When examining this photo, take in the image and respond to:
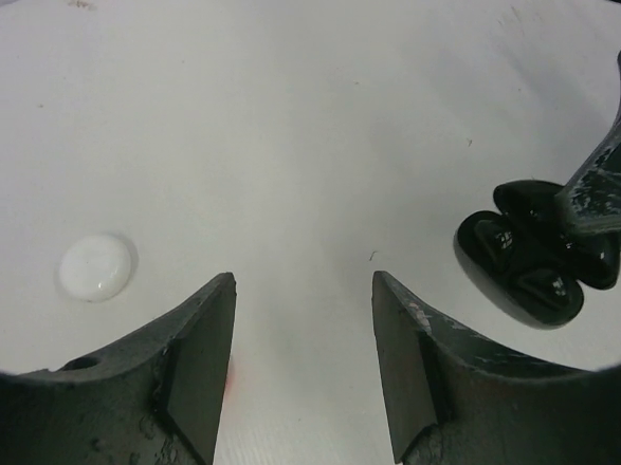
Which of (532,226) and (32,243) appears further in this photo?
(32,243)

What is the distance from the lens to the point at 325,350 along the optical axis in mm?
275

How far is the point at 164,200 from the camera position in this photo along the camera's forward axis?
1.056ft

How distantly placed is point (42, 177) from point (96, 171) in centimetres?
4.5

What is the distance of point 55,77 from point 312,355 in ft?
1.118

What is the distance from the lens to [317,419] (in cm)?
26.0

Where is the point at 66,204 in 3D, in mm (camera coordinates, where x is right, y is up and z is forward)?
(-194, 22, 324)

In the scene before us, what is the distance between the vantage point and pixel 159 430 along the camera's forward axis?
2.81 inches

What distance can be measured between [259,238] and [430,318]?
0.218 metres

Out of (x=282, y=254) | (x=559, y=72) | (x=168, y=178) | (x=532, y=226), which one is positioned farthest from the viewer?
(x=559, y=72)

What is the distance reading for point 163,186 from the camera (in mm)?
326

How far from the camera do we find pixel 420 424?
0.283 ft

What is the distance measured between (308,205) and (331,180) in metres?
0.028

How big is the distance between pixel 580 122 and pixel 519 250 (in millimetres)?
263

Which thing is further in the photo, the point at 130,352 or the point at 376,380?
the point at 376,380

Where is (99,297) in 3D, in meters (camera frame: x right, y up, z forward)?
(-0.147, -0.045, 0.286)

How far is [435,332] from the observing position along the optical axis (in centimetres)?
9.1

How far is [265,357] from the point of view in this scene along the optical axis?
27.5 centimetres

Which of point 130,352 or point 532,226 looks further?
point 532,226

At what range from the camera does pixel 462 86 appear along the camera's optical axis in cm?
35.1

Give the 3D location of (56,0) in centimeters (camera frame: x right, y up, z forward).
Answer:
(-25.8, 23.6, 41.1)

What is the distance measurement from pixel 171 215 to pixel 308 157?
0.115m

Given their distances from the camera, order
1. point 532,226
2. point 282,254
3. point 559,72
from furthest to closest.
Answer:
point 559,72, point 282,254, point 532,226
